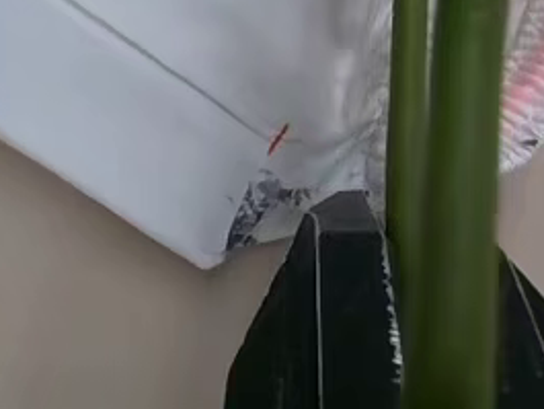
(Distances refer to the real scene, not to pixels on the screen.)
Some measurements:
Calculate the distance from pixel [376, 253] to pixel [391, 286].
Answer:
Approx. 0.4 centimeters
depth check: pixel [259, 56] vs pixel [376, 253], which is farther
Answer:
Pixel [259, 56]
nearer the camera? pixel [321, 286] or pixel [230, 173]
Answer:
Pixel [321, 286]
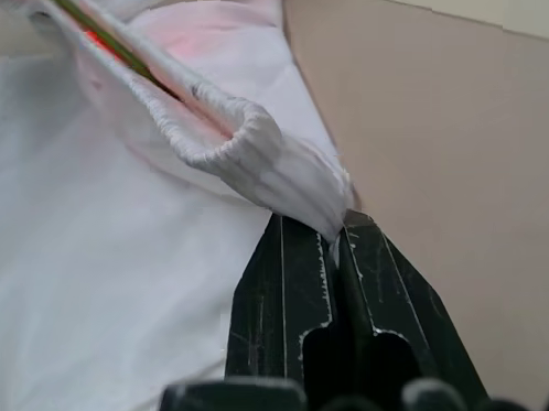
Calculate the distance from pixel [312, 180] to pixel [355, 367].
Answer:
Approx. 3.0 centimeters
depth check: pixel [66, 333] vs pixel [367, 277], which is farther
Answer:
Pixel [66, 333]
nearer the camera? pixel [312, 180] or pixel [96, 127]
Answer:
Pixel [312, 180]
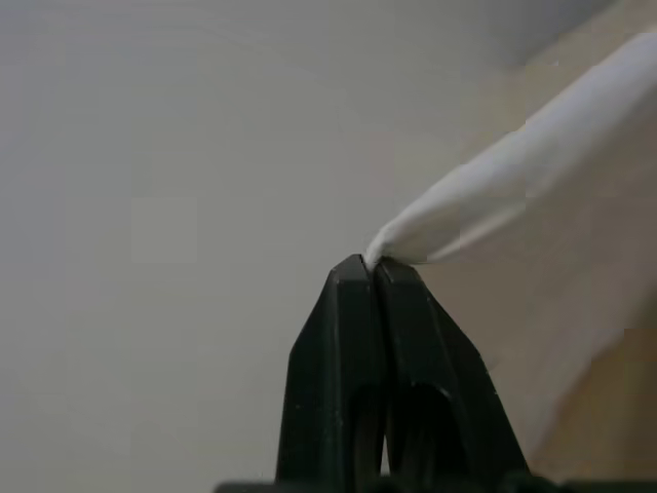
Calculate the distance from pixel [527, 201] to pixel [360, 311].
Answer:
Approx. 4.3 centimeters
